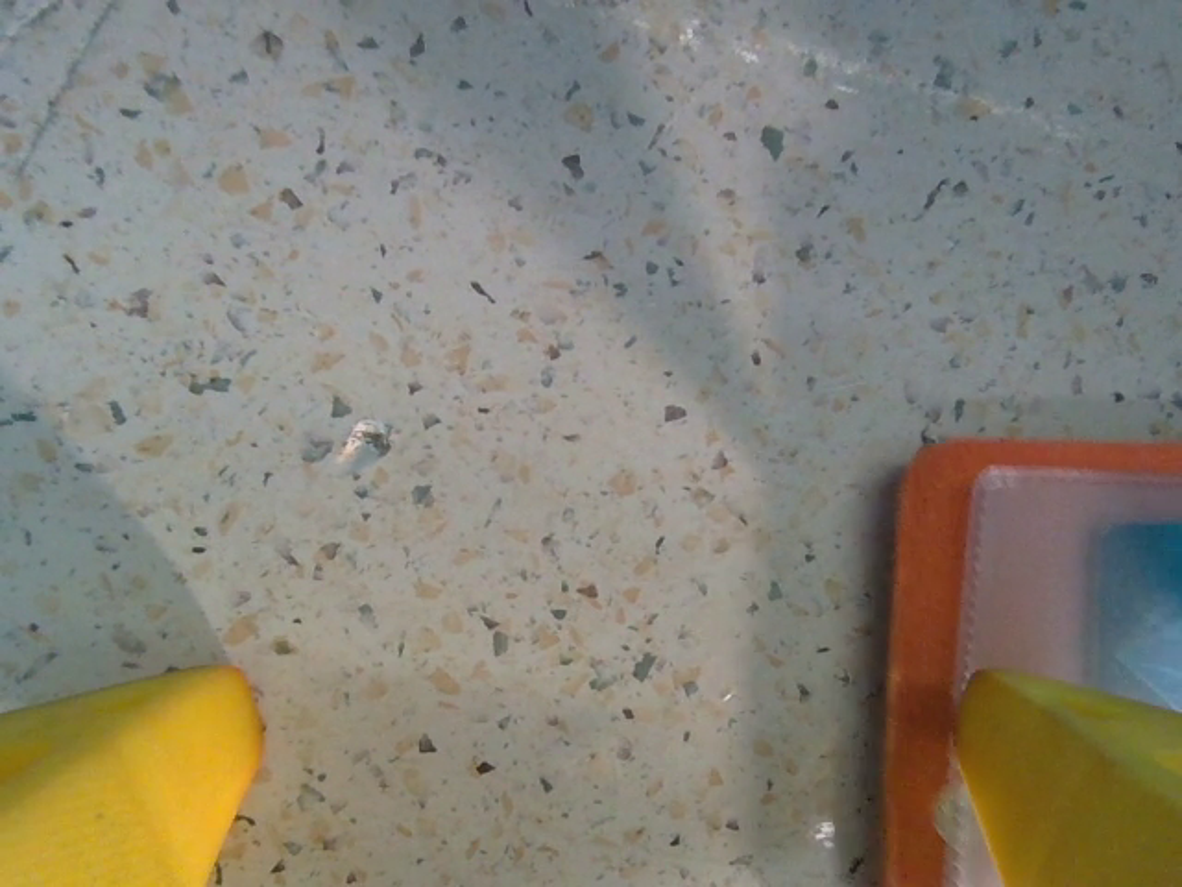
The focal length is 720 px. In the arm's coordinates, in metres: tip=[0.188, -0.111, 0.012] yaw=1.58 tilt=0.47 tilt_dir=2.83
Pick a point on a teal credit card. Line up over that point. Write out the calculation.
Teal credit card: pixel (1138, 555)
Going straight down, the gripper lands at: (594, 691)
Error right in the image ≈ 0.081 m
Error up in the image ≈ 0.017 m
Image right, in the arm's axes = (cos(yaw), sin(yaw)) = (cos(1.58), sin(1.58)) = (-0.009, 1.000)
Image up, in the arm's axes = (-sin(yaw), cos(yaw)) = (-1.000, -0.009)
Move = error right × image right + error up × image up = 0.081 × (-0.009, 1.000) + 0.017 × (-1.000, -0.009) = (-0.018, 0.081) m
New position = tip + move = (0.188, -0.111) + (-0.018, 0.081) = (0.170, -0.030) m
Distance to move = √((-0.018)² + 0.081²) = 0.083 m
Already lined up (within 0.02 m)? 0.083 ≥ 0.02, so no
